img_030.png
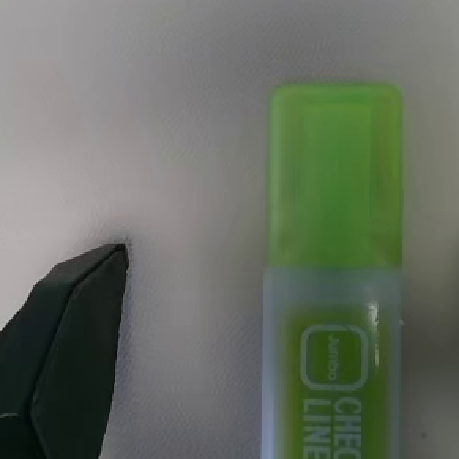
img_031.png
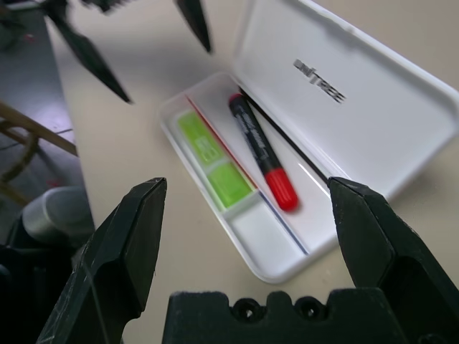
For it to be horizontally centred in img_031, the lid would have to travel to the left.
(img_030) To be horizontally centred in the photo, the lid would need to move left.
